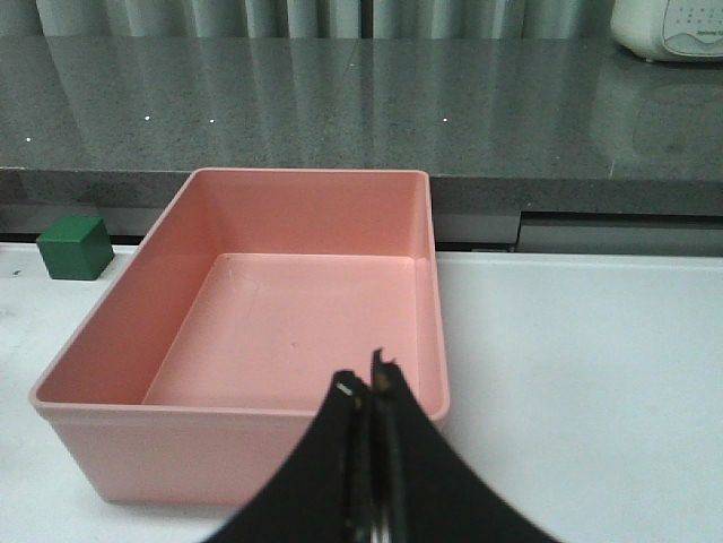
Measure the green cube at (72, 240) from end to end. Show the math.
Actual size ≈ 7.2 cm
Opposite edges: (63, 218), (89, 279)
Apparent size = √((89 - 63)² + (279 - 218)²) = 66 px
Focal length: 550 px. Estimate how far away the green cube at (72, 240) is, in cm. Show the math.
Depth = focal length · actual size / apparent size = 550 · 7.2 / 66 = 60.0 cm
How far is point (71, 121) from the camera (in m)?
0.72
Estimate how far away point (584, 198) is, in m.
0.58
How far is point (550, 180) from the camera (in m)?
0.57
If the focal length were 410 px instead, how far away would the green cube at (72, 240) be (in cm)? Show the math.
Depth = focal length · actual size / apparent size = 410 · 7.2 / 66 = 44.7 cm
